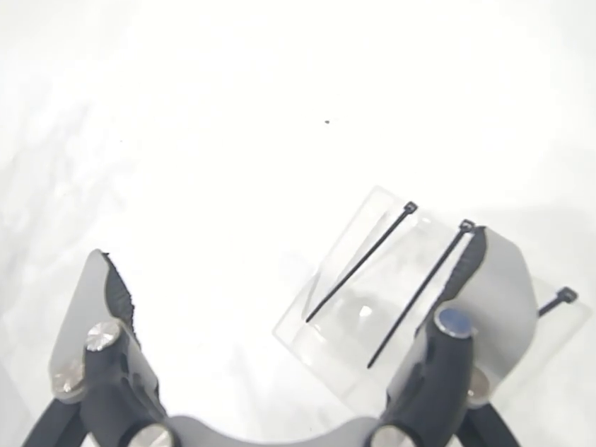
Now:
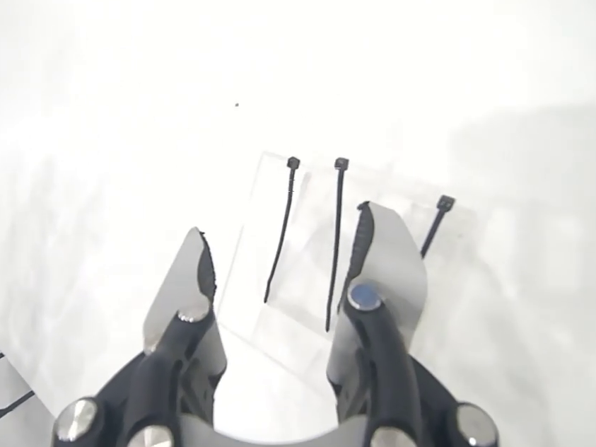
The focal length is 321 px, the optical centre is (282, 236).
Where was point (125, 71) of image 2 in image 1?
[207, 48]
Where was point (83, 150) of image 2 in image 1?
[130, 109]
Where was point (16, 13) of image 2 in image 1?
out of view
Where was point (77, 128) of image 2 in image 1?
[129, 84]
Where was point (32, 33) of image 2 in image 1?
out of view
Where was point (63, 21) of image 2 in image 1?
out of view
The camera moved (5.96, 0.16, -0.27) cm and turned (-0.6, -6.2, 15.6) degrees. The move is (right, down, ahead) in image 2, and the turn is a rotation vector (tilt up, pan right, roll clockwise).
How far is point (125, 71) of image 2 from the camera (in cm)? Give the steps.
Match in image 1: (207, 48)
Lens distortion: small
Corrected for the turn = (207, 48) rotated by (0.6, 6.2, -15.6) degrees = (195, 71)
Shift in x = 195 − 125 = 70 px
Pixels from centre = 195 − 282 = -87 px
Depth = (focal length × move right − pixels from centre × move ahead) / shift = (321 × 5.96 − (-87) × (-0.27)) / 70 = (1913.16 − 23.49) / 70 = 1889.67 / 70 = 27.0 cm
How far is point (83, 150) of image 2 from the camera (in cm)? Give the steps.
Match in image 1: (130, 109)
Lens distortion: small
Corrected for the turn = (130, 109) rotated by (0.6, 6.2, -15.6) degrees = (143, 150)
Shift in x = 143 − 83 = 60 px
Pixels from centre = 143 − 282 = -139 px
Depth = (focal length × move right − pixels from centre × move ahead) / shift = (321 × 5.96 − (-139) × (-0.27)) / 60 = (1913.16 − 37.53) / 60 = 1875.63 / 60 = 31.3 cm
